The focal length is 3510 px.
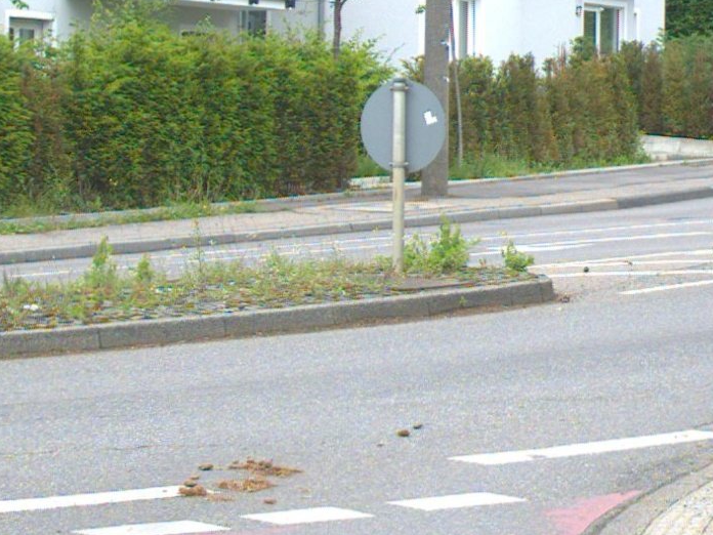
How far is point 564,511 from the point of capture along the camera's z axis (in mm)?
12489

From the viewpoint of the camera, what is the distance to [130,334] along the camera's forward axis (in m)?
18.6

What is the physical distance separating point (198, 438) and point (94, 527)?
273cm

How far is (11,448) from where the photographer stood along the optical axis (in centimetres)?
1434

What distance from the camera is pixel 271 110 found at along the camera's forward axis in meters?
38.5

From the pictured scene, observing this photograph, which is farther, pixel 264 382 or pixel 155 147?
pixel 155 147

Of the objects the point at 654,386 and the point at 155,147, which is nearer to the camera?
the point at 654,386

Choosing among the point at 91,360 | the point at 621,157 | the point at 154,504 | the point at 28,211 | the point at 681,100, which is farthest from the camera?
the point at 681,100

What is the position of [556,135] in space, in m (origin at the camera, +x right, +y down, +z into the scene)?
(2.70, -1.76, 47.19)

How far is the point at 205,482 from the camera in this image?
1308 cm

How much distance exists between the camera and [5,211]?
3472 centimetres

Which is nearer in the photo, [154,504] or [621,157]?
[154,504]

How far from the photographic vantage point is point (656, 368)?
17990 mm

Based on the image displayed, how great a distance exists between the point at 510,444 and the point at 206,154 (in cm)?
2307

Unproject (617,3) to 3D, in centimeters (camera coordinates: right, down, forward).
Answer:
(470, -472, 6314)

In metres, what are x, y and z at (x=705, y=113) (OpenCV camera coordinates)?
(5.68, -2.50, 57.06)

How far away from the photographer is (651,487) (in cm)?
1322

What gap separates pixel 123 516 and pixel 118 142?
78.8 ft

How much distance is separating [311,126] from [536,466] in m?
25.6

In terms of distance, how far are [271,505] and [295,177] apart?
26.6m

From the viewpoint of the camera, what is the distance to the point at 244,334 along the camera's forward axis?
63.1ft

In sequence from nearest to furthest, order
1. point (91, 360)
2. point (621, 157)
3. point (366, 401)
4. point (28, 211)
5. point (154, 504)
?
point (154, 504) → point (366, 401) → point (91, 360) → point (28, 211) → point (621, 157)

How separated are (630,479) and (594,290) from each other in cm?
1030
